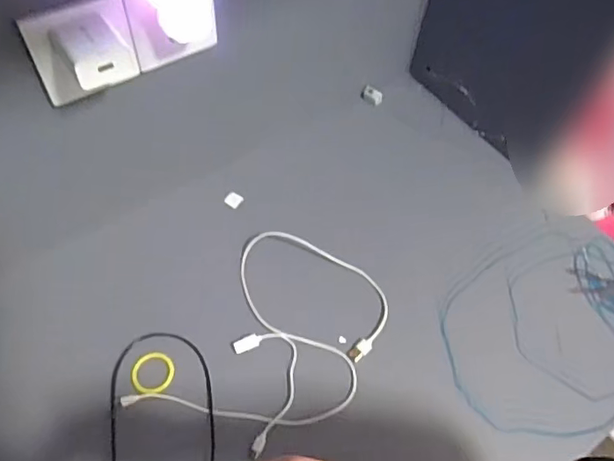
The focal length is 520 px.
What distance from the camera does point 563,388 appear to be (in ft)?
1.820

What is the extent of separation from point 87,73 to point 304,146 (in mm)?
366

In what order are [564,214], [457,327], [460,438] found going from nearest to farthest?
[460,438] < [457,327] < [564,214]

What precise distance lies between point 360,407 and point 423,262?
0.200 meters

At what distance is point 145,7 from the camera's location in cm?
45.2

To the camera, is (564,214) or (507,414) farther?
(564,214)

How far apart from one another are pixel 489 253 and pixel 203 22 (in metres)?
0.429

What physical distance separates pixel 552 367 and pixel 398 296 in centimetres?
18.2

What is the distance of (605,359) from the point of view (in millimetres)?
577

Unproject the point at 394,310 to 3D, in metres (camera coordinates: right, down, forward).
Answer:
(0.101, 0.093, 0.595)

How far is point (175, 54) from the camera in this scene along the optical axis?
0.512 m

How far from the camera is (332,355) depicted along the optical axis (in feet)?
1.855

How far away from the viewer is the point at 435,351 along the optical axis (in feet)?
1.875

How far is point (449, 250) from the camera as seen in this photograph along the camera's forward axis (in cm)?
65.9

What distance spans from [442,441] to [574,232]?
331 mm

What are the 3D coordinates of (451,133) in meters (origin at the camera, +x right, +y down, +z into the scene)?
(0.208, -0.140, 0.743)

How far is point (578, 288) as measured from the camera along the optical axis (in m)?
0.618

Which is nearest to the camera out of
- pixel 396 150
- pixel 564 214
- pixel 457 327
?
pixel 457 327

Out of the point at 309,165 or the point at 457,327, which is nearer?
the point at 457,327

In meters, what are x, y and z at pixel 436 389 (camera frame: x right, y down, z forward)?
(0.139, 0.170, 0.552)

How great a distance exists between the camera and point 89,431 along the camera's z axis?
53.0cm

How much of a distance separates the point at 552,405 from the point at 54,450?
51.3 centimetres
